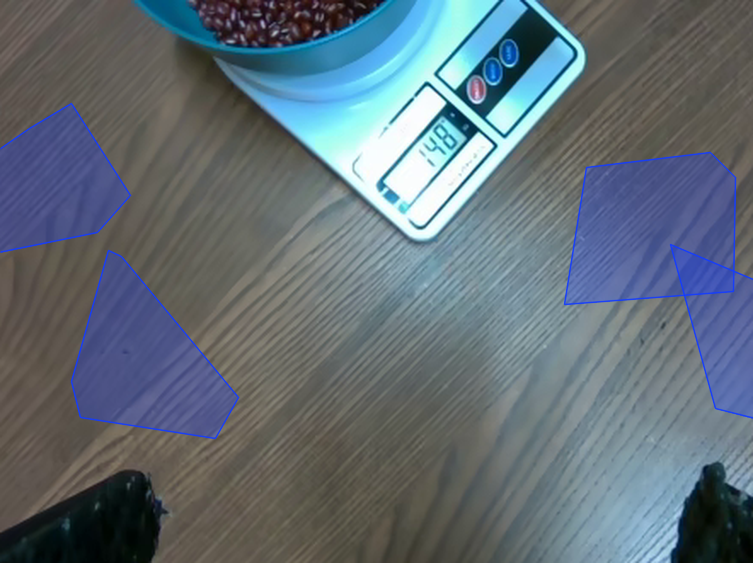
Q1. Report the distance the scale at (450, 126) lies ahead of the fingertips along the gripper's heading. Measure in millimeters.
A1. 265 mm

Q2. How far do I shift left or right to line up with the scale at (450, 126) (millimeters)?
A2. 14 mm right

